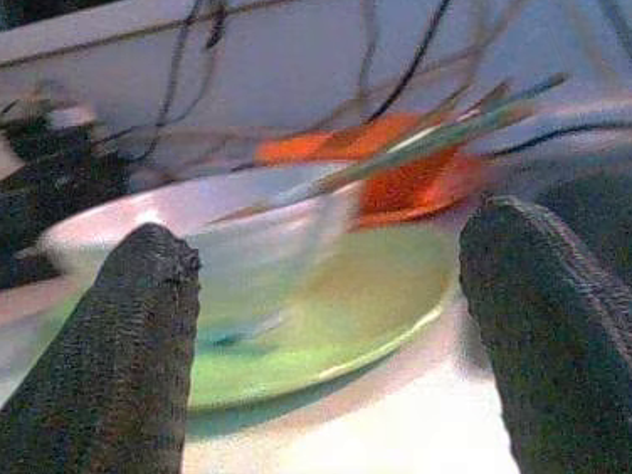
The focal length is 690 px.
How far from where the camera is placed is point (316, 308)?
33.7cm

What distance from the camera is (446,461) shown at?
0.213 m

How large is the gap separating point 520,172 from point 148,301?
0.556m

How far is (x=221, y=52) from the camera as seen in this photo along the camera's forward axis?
722 mm

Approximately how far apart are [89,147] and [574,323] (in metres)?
0.719

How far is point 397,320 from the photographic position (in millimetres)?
302

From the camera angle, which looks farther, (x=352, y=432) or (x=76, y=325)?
(x=352, y=432)

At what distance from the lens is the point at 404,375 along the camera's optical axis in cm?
26.6

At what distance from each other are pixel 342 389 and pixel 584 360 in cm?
20.1

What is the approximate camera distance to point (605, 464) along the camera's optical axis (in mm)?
67

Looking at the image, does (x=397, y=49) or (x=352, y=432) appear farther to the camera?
(x=397, y=49)

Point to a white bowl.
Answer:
(194, 239)

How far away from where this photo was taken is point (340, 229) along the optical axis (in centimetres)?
32.4

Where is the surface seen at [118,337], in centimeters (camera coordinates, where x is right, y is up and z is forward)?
(-2.1, -1.1, 7.2)

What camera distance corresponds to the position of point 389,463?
21.7 cm

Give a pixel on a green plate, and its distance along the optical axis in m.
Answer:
(331, 316), 0.325 m

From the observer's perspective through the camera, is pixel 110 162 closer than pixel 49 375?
No

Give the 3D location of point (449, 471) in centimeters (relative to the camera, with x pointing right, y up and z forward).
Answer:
(4.0, -7.1, 20.9)

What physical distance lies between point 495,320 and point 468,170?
1.545ft
